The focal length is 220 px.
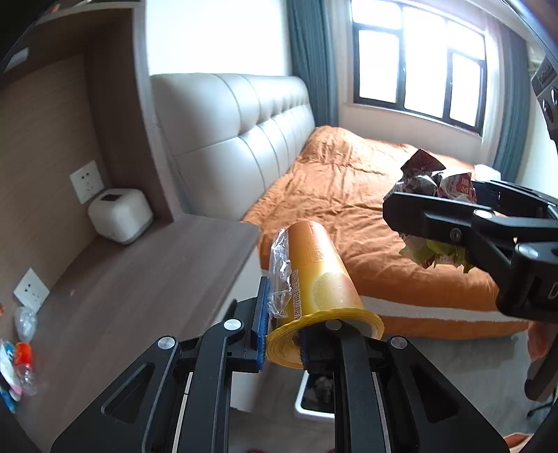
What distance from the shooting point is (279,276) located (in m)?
0.117

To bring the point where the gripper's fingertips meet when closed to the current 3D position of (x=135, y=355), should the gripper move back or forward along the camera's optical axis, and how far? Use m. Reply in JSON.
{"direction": "forward", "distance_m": 0.082}

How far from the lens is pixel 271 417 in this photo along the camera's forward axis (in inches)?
26.67

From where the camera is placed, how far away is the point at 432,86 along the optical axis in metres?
1.447

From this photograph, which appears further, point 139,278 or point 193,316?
point 139,278

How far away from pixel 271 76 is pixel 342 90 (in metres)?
1.106

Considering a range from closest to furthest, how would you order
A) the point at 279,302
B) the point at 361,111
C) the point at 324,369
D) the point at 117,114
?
the point at 324,369
the point at 279,302
the point at 117,114
the point at 361,111

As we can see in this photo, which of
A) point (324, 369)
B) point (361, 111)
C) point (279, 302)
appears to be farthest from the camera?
point (361, 111)

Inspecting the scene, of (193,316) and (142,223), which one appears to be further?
(142,223)

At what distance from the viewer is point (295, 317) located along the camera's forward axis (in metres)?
0.087

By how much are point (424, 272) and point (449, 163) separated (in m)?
1.440

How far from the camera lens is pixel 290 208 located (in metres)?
0.930

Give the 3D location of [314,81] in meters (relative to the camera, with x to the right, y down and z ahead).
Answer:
(0.351, -1.506, 1.699)

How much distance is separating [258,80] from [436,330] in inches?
56.91

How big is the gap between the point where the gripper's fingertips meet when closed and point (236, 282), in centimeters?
22.3

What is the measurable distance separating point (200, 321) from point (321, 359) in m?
0.244

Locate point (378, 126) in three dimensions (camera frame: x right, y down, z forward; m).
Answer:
(1.054, -1.138, 1.879)

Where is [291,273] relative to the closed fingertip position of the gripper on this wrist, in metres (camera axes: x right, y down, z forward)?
(0.007, -0.014, -0.016)

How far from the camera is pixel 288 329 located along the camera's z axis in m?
0.083

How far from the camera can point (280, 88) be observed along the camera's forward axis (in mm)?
1093

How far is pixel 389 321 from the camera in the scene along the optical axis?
2.421ft

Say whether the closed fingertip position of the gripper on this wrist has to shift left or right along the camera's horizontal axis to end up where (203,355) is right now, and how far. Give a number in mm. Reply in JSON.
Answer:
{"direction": "left", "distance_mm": 26}

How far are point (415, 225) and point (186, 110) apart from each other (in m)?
0.656

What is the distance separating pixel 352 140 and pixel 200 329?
1.703 m

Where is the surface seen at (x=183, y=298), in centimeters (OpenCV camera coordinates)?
(-14.4, 9.8, 29.5)

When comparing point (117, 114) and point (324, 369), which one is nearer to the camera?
point (324, 369)

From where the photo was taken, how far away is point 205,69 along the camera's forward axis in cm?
65.5
